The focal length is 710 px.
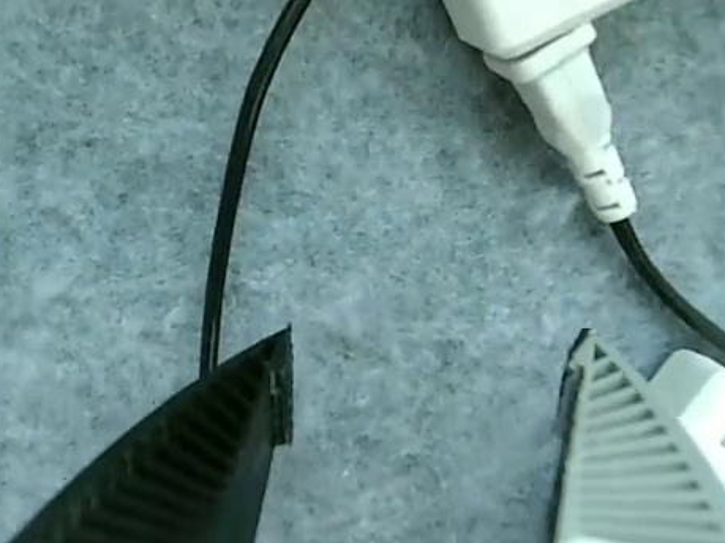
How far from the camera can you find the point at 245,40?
131 millimetres

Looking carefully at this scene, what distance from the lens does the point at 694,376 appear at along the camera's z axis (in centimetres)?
13.9

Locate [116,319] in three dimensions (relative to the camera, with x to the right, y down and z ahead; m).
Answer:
(-0.049, 0.010, 0.140)

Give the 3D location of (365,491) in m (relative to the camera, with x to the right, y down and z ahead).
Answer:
(0.001, 0.046, 0.151)

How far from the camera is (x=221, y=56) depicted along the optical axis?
0.431ft

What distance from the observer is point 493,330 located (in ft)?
0.477

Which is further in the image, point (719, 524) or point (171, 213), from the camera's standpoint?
point (171, 213)

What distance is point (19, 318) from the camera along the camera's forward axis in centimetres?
13.8

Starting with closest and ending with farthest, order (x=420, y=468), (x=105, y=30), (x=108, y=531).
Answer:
1. (x=108, y=531)
2. (x=105, y=30)
3. (x=420, y=468)

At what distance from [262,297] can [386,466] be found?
4.4 cm

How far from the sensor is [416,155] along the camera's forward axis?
13.7cm

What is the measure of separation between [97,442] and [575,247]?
104mm

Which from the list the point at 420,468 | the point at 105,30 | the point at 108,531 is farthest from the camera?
the point at 420,468

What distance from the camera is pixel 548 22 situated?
0.357 feet

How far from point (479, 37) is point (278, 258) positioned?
55 mm

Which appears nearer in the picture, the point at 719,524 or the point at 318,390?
the point at 719,524

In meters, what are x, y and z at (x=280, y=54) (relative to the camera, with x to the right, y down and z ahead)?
(-0.015, -0.039, 0.126)

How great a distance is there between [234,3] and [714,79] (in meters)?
0.092

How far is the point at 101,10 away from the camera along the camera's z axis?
12.8 centimetres

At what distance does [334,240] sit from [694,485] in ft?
0.245

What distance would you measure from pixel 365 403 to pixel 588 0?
8.5 cm

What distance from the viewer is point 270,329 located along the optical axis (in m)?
0.142

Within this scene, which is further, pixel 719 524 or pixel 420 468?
pixel 420 468
